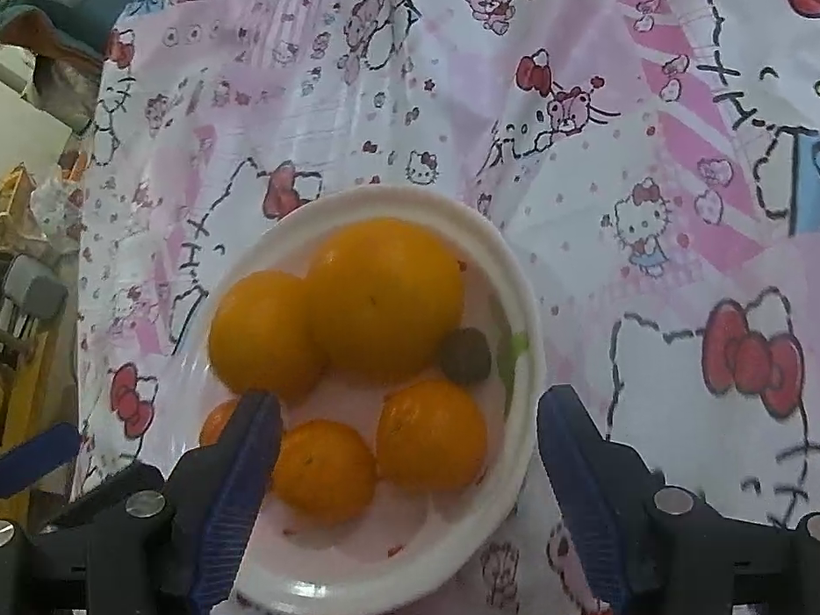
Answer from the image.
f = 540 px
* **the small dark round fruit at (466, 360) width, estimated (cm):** 2
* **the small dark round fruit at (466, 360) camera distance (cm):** 20
